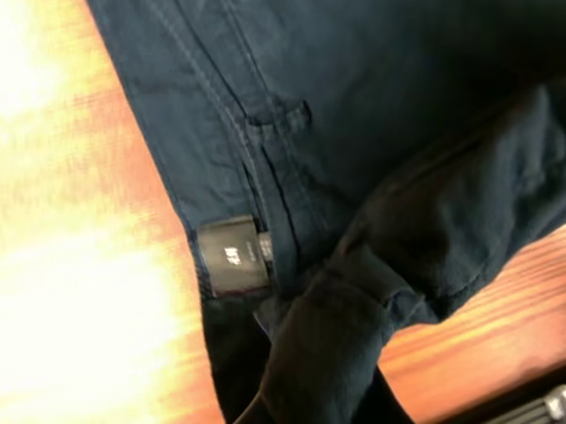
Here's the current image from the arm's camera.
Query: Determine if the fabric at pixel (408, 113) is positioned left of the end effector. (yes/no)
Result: No
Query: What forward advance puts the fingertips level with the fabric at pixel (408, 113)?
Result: 161 mm
